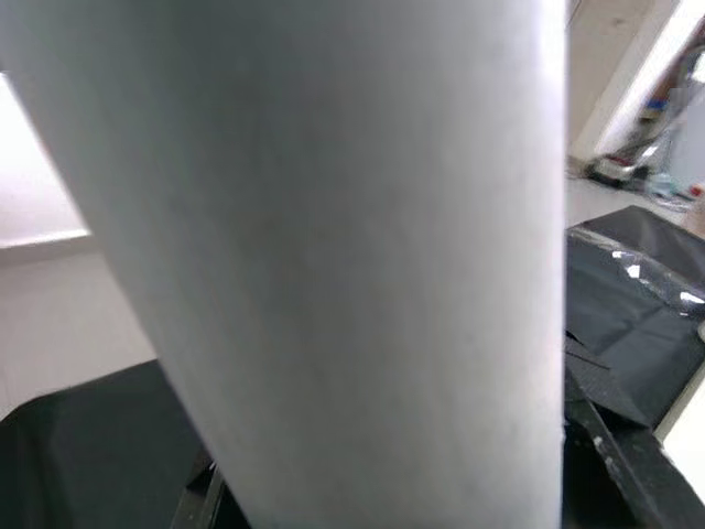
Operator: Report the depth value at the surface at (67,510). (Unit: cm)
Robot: 18.9 cm
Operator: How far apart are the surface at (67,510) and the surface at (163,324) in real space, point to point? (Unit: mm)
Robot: 194 mm
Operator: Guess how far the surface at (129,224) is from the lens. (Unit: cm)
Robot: 4.5 cm
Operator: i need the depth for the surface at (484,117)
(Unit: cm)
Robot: 4.1 cm
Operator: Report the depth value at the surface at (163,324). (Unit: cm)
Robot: 5.0 cm
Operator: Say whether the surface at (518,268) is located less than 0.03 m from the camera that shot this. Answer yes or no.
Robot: no
